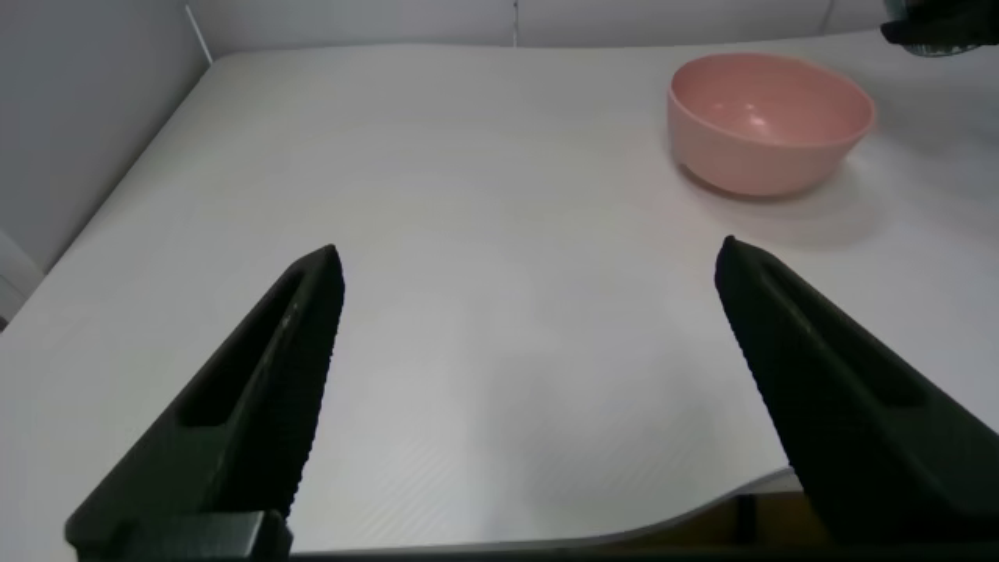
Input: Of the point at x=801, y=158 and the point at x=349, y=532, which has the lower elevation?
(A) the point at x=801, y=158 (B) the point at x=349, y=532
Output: B
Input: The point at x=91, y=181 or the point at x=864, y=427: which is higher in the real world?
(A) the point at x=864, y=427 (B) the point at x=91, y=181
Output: A
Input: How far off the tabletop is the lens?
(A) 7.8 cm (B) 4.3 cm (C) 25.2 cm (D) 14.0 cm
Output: C
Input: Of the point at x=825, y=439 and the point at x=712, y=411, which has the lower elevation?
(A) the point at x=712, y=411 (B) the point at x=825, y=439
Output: A
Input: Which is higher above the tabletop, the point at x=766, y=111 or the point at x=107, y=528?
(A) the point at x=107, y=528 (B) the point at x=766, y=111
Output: A
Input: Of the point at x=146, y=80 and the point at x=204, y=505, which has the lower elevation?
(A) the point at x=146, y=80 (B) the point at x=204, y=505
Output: A
